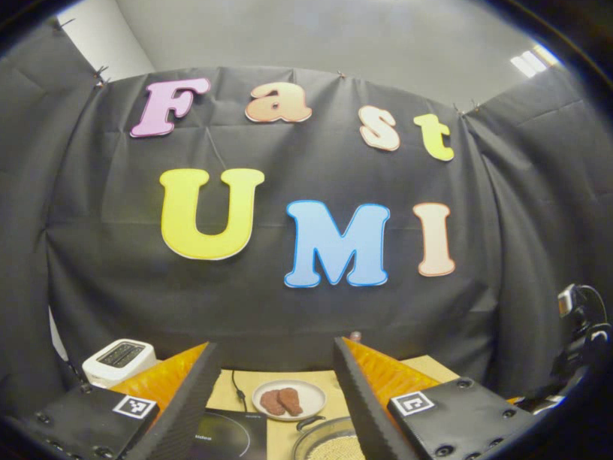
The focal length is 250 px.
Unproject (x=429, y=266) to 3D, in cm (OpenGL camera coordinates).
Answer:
(46.8, -14.8, -81.2)

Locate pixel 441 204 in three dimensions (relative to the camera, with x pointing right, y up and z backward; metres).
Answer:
(0.557, 0.122, -0.869)

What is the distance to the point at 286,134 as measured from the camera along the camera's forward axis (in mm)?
758

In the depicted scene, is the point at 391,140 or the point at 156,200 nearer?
the point at 156,200

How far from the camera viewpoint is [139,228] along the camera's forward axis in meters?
0.623

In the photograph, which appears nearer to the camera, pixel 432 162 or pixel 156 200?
pixel 156 200

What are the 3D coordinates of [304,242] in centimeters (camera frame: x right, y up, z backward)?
(-0.5, -4.2, -72.0)

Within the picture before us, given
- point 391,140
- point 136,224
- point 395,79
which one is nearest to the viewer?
point 136,224

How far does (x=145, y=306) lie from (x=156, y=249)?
9.02 inches

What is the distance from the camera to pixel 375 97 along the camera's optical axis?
0.897m

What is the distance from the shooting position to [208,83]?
73.6cm

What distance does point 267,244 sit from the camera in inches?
27.73

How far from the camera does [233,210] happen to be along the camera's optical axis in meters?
0.684

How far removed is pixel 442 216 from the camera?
0.854m

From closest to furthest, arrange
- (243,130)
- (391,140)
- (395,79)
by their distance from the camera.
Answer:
(243,130) → (391,140) → (395,79)

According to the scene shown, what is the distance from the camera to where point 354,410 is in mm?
80

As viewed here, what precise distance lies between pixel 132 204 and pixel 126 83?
2.306 feet

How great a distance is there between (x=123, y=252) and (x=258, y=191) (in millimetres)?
501

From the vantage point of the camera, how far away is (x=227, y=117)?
2.389 ft

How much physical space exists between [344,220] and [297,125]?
0.406 metres

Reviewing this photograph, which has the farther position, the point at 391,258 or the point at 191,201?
the point at 391,258

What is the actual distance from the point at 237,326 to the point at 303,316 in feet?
0.705

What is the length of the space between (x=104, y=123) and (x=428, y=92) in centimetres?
207.3
